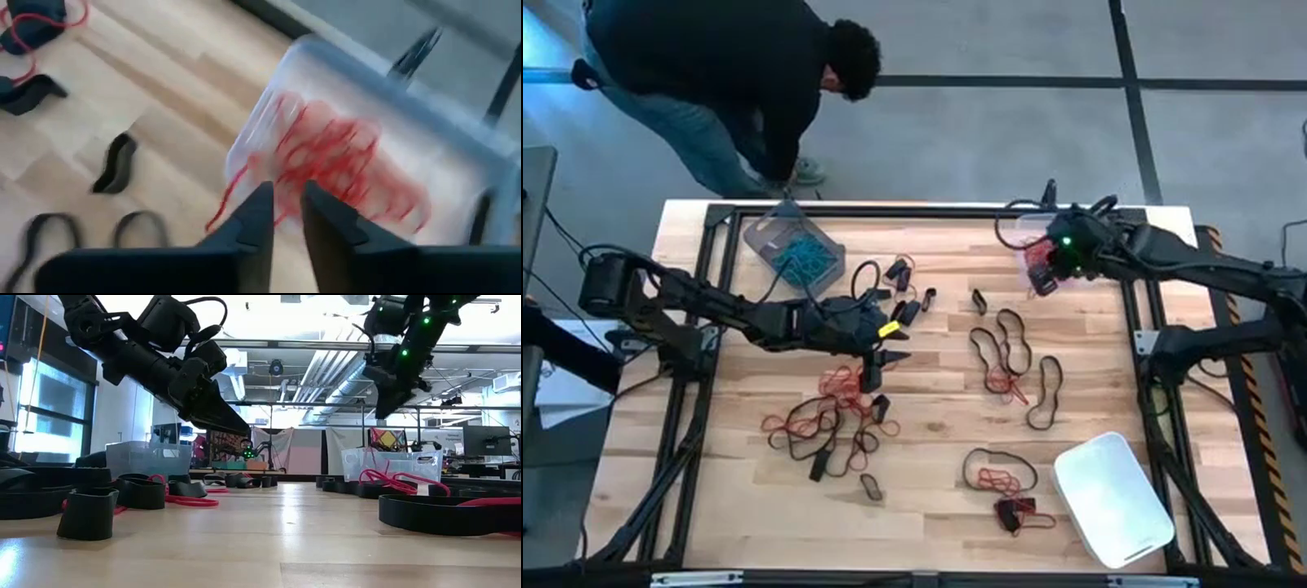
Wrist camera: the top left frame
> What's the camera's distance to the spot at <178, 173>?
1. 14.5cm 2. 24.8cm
2
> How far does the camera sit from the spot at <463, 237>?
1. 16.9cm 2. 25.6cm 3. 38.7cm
2
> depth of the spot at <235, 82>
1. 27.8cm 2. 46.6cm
1
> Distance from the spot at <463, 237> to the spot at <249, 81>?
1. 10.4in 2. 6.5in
1
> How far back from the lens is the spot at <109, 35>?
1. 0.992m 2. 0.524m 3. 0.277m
3
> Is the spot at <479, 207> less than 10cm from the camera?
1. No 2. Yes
1
